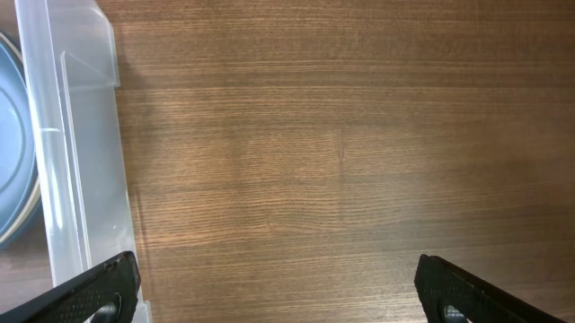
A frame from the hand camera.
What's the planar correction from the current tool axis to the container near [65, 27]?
In gripper coordinates, pointing the fingers straight at the container near [65, 27] calls for a shift of 126 millimeters to the left and 72 millimeters up.
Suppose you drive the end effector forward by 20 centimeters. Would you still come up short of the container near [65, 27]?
no
